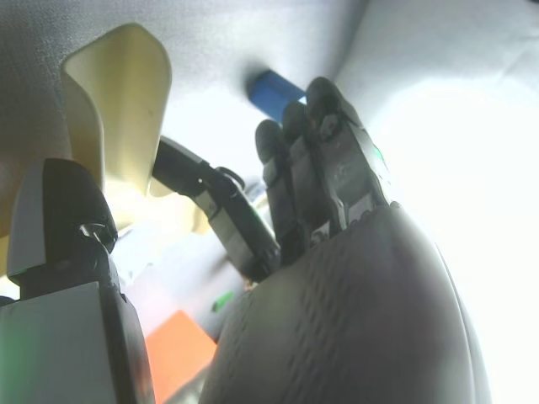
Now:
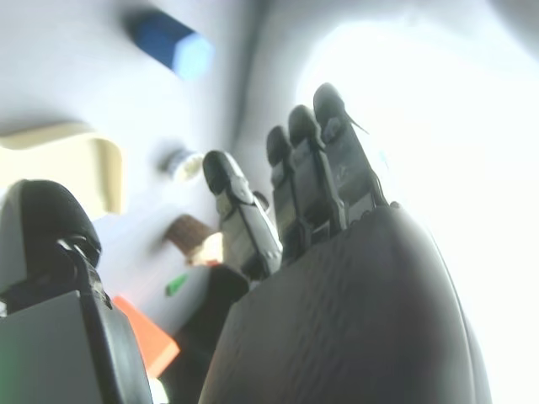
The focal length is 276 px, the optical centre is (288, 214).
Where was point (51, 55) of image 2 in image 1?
[191, 113]
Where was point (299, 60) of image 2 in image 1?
[373, 107]
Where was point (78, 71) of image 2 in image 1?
[205, 124]
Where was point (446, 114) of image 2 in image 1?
[523, 168]
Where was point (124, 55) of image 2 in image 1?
[238, 108]
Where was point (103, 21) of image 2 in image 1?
[231, 83]
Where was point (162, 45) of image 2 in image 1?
[275, 103]
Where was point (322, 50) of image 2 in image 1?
[399, 101]
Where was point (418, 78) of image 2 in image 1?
[496, 134]
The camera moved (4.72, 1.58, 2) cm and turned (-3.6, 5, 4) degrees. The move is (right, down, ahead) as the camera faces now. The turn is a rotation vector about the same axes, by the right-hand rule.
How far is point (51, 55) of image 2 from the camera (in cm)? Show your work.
Match in image 1: (191, 113)
Lens distortion: small
With the camera's turn undone = (191, 113) rotated by (3.6, -5, -4) degrees = (152, 97)
Shift in x = 152 − 51 = 101 px
Pixels from centre = 152 − 288 = -136 px
Depth = (focal length × move right − pixels from centre × move ahead) / shift = (276 × 4.72 − (-136) × 2) / 101 = (1302.72 − (-272)) / 101 = 1574.72 / 101 = 15.6 cm
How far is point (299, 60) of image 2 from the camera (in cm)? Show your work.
Match in image 1: (373, 107)
Lens distortion: small
With the camera's turn undone = (373, 107) rotated by (3.6, -5, -4) degrees = (341, 84)
Shift in x = 341 − 299 = 42 px
Pixels from centre = 341 − 288 = 53 px
Depth = (focal length × move right − pixels from centre × move ahead) / shift = (276 × 4.72 − 53 × 2) / 42 = (1302.72 − 106) / 42 = 1196.72 / 42 = 28.5 cm
